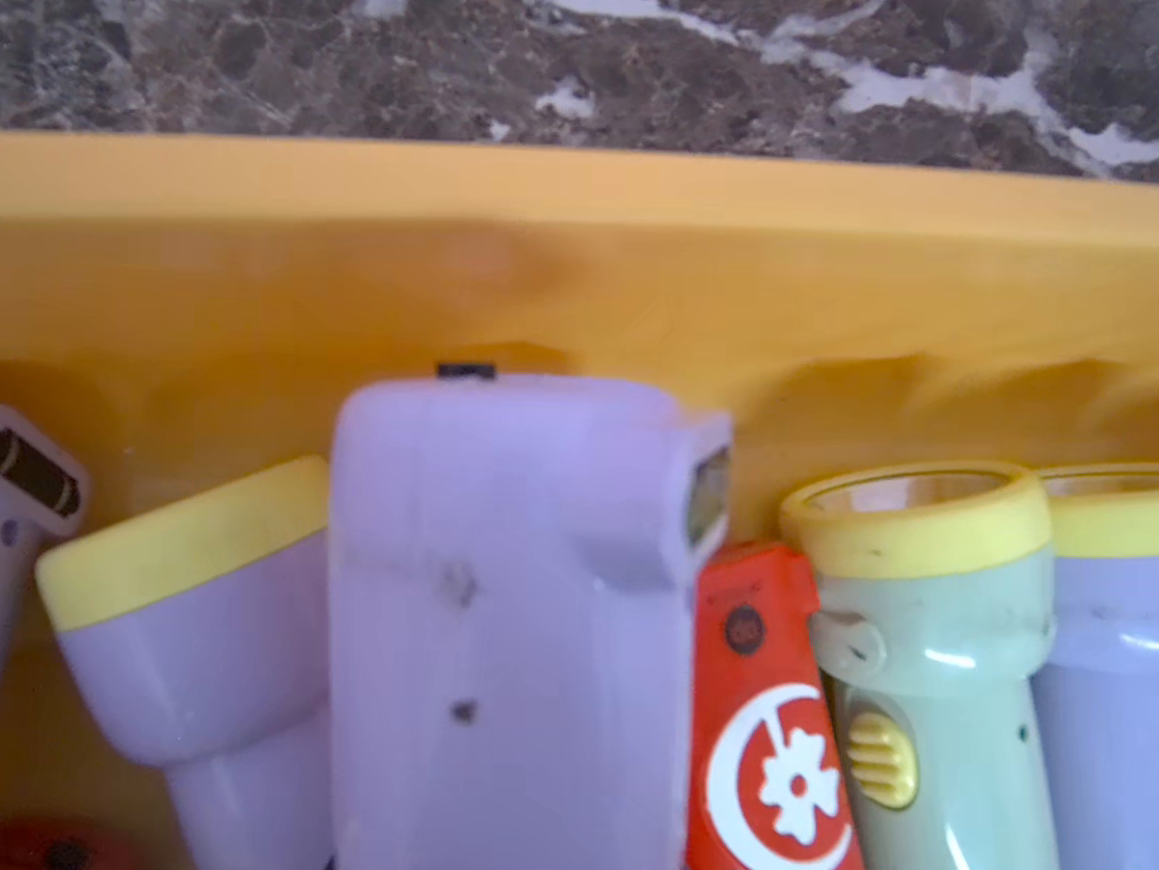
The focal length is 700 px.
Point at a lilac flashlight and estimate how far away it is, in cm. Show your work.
Pixel: (500, 623)
Edges: (333, 739), (689, 750)
Apparent size = √((689 − 333)² + (750 − 739)²) = 356 px
Physical size ≈ 3.5 cm
Distance = focal length × physical size / apparent size = 700 × 3.5 / 356 = 6.9 cm
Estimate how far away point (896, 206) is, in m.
0.083
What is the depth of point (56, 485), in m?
0.112
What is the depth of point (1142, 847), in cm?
13.5
